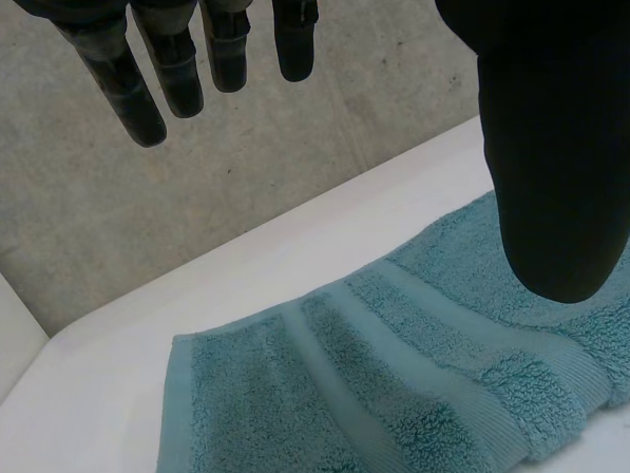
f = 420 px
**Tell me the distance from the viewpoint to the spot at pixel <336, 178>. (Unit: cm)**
70.2

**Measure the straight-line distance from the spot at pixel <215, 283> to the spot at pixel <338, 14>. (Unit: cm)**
45.8

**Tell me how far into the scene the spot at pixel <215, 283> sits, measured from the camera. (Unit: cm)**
50.7

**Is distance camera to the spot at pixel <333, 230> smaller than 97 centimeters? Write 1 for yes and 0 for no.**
1

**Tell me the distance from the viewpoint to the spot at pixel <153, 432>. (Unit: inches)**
10.9

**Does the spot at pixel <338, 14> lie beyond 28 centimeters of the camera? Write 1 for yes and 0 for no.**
1

